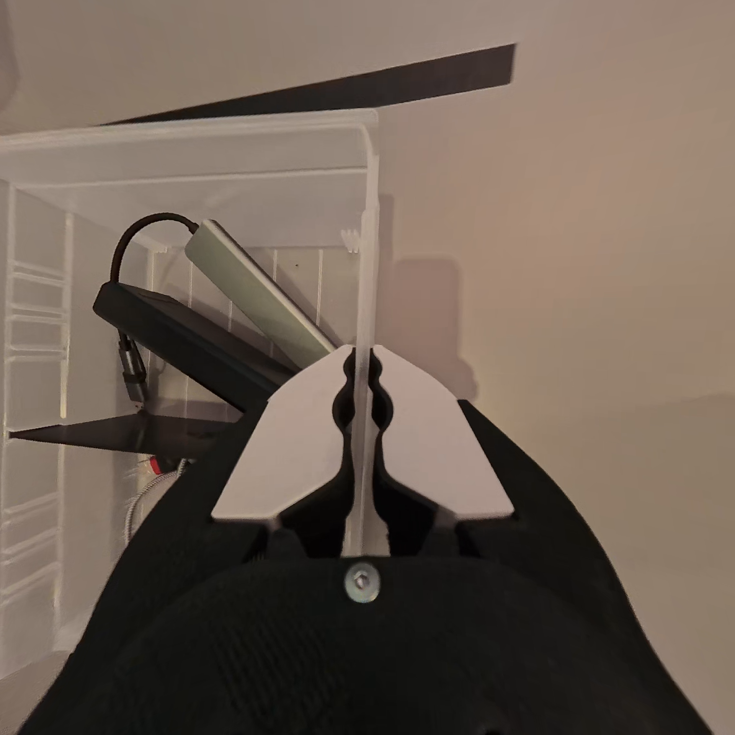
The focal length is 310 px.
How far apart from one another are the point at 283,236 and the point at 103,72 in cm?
21.5

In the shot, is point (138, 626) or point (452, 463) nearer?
point (138, 626)

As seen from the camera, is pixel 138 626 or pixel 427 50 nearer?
pixel 138 626

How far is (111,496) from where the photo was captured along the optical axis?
0.24 metres

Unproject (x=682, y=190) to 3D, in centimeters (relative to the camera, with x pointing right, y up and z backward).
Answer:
(18.6, 10.4, -18.2)

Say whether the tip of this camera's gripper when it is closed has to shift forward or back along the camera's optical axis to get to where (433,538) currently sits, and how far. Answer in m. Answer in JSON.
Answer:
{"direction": "back", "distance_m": 0.086}

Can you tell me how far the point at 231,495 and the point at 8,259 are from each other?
22.4 cm

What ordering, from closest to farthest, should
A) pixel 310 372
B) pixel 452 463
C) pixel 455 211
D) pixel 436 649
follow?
pixel 436 649
pixel 452 463
pixel 310 372
pixel 455 211

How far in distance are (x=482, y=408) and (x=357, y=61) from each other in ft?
0.83

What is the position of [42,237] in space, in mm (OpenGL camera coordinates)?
(-198, 79, -188)

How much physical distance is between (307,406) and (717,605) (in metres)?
0.28

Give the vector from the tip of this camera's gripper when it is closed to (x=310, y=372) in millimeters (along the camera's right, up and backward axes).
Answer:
(-19, -8, 36)

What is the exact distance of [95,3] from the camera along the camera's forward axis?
247mm

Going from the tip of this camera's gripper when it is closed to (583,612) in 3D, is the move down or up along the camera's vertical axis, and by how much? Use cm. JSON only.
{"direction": "down", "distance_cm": 4.6}

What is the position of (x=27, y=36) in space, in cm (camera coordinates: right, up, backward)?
(-28.6, 27.8, -25.9)

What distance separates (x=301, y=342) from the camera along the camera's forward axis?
188 mm

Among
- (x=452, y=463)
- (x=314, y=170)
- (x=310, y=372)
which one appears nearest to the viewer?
(x=452, y=463)

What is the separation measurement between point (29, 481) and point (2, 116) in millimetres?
314

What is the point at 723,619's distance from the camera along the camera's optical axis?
18.3 cm

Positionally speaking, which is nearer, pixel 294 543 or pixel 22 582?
pixel 294 543

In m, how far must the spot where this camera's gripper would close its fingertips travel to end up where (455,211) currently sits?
0.13

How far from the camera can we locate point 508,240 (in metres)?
0.20

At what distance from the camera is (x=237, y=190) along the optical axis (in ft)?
0.56

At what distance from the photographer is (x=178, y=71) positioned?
236mm

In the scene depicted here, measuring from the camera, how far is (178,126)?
0.14 metres

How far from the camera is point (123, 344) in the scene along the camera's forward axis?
0.22m

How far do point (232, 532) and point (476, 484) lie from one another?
53 mm
